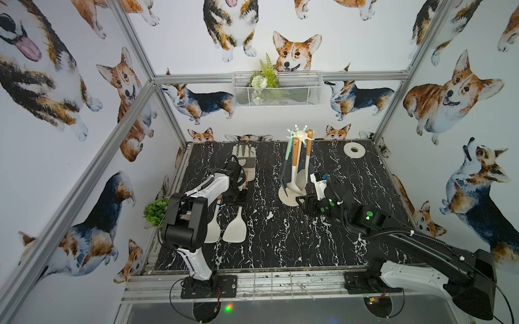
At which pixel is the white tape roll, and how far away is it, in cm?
(361, 152), 118.2 cm
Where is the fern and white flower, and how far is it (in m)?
(267, 78), 0.831 m
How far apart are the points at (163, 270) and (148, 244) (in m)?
0.174
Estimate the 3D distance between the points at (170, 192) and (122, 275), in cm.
41.1
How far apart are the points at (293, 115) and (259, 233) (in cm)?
65.1
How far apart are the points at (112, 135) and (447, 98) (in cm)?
123.4
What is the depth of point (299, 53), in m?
0.885
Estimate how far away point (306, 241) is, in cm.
85.9
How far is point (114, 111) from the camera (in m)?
0.727
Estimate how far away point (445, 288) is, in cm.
47.3
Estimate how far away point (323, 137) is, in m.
1.272
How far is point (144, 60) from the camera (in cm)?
85.8
